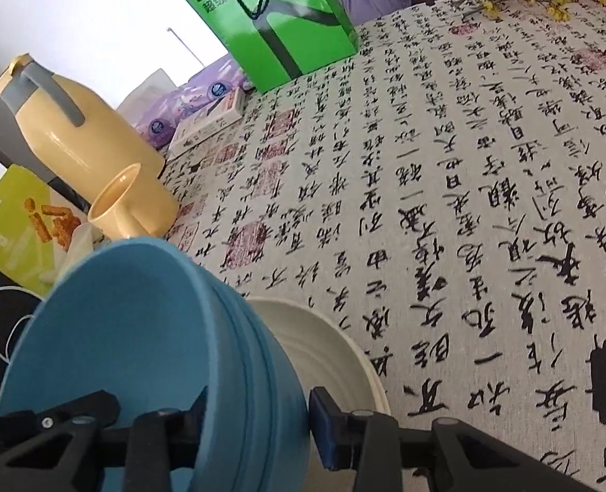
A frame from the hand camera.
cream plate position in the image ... (315, 339)
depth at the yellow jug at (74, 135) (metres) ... 0.483
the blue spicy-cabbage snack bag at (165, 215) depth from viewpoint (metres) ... not in view
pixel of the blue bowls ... (127, 334)
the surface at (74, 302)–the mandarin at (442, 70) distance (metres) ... no mandarin visible
